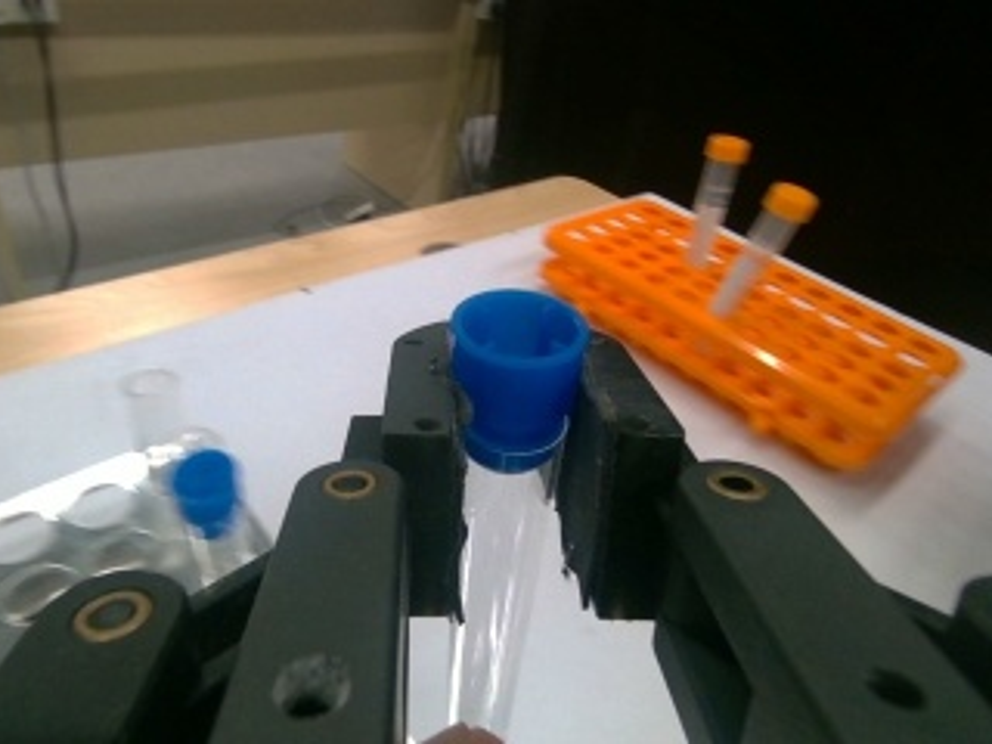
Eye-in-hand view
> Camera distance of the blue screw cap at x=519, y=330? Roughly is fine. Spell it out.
eleven centimetres
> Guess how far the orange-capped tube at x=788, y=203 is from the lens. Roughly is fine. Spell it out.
thirty-four centimetres
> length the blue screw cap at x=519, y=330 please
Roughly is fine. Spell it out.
three centimetres
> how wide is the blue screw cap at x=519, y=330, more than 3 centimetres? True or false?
false
